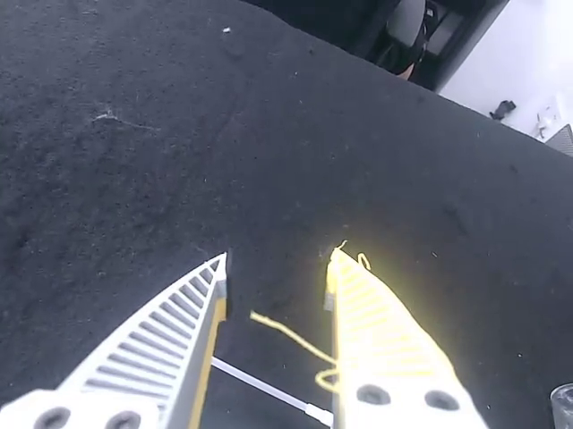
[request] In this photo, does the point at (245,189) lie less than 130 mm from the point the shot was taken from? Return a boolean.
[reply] False
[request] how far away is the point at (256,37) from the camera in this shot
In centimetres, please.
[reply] About 43.2 cm.
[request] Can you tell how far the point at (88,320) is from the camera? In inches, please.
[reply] About 7.9 in.
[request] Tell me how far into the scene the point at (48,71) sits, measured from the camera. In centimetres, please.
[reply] About 31.9 cm.
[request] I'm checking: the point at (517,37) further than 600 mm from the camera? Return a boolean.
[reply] True
